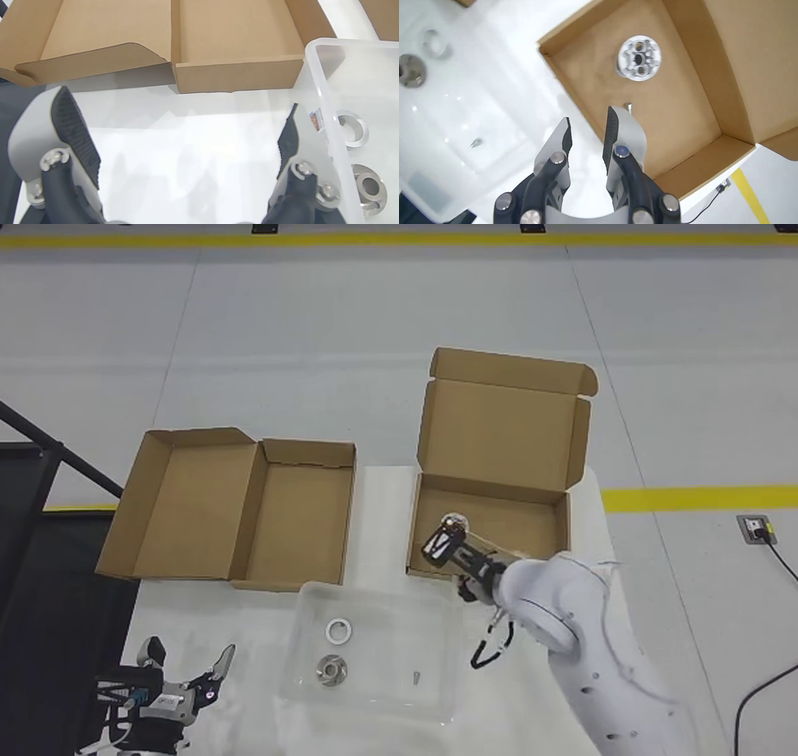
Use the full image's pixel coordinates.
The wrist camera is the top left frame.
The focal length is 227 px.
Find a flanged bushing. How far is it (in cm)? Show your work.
Pixel: (369, 187)
Edges: (365, 166), (377, 213)
Span in pixels = sqrt((377 - 365)**2 + (213 - 166)**2) = 49 px
True span ~ 5.1 cm
Depth = focal length * true span / span in pixels = 227 * 5.1 / 49 = 23.6 cm
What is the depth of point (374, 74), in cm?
27.5
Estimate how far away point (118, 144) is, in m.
0.294
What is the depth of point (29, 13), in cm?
34.3
